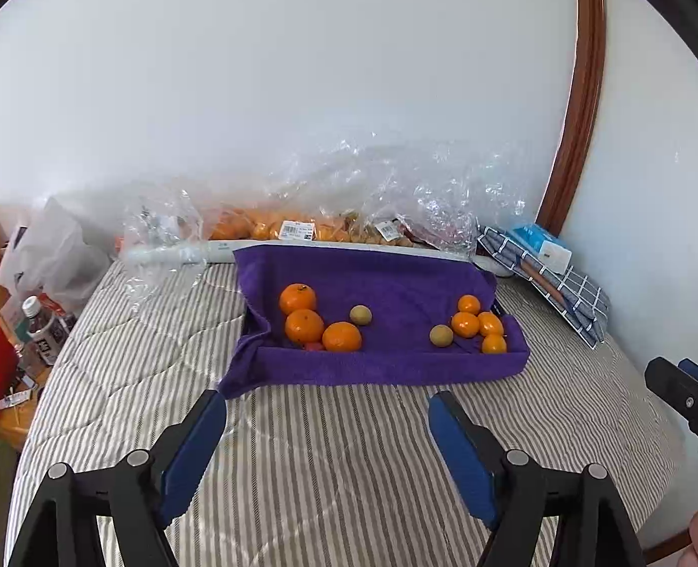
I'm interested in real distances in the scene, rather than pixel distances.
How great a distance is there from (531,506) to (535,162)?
790 mm

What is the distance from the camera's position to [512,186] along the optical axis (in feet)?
1.436

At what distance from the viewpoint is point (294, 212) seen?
53.0cm

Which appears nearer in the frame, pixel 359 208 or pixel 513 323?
pixel 513 323

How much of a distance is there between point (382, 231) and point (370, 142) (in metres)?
0.173

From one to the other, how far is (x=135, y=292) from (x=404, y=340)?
339 mm

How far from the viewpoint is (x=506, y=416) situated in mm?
285

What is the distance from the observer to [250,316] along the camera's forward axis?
0.318 meters

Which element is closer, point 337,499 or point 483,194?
point 337,499

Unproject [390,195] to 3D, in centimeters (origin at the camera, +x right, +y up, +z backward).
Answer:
(7.6, 15.9, -54.4)

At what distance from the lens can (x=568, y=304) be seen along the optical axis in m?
0.432

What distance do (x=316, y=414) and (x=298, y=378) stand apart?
40 millimetres

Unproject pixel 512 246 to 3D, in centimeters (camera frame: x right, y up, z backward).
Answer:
(29.3, 7.1, -49.8)

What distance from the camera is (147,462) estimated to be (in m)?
0.059

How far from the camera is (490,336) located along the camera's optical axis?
34.3 centimetres

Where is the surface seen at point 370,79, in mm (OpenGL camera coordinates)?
(44, 368, -470)

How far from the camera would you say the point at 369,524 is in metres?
0.182

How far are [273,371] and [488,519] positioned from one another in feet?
0.820

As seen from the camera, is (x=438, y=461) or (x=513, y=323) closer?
(x=438, y=461)

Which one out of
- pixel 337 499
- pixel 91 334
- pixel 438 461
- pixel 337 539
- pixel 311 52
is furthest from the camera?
pixel 311 52

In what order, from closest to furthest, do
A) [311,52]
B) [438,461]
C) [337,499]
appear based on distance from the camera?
[337,499], [438,461], [311,52]

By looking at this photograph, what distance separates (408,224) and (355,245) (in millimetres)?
109

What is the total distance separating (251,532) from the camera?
163 millimetres
